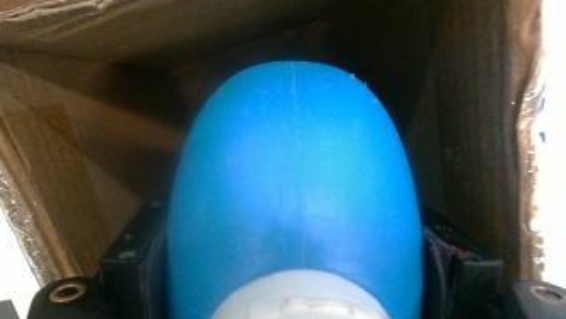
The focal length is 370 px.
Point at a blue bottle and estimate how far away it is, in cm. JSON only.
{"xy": [294, 200], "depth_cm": 7.0}
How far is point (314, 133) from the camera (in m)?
0.07
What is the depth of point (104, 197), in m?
0.11
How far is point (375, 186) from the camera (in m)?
0.07
